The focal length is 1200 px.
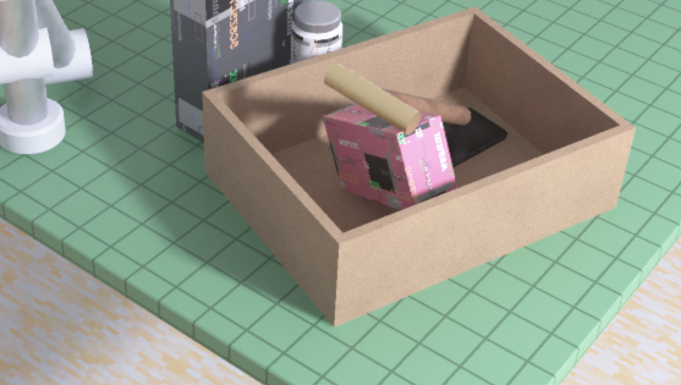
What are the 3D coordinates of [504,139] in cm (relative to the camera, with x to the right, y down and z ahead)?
(21.0, -6.7, 154.0)

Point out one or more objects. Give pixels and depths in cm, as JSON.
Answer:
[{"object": "hammer", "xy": [391, 100], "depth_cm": 125.3}]

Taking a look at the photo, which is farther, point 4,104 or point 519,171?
point 4,104

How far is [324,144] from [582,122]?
0.32 meters

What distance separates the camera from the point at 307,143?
1.51 meters

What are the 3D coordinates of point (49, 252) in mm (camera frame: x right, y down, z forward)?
(-607, 125, 2486)

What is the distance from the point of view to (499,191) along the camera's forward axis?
130.0 cm

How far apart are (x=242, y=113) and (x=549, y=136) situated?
1.262ft

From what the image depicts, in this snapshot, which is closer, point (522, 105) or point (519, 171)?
point (519, 171)

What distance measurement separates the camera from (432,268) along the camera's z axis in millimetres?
1315

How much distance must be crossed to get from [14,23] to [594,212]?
71.2 cm

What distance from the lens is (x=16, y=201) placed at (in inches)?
55.51

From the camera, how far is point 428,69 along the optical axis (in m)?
1.57

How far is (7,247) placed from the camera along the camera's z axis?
8.175 feet

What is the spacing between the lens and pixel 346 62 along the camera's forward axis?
147.6 cm

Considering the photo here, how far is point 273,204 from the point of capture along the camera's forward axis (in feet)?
4.32

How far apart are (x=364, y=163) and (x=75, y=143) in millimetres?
386
